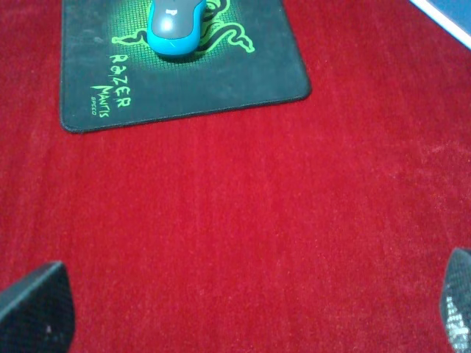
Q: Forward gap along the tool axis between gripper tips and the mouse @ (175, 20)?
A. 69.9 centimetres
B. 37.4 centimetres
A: B
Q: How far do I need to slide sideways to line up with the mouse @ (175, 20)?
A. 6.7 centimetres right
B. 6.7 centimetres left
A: B
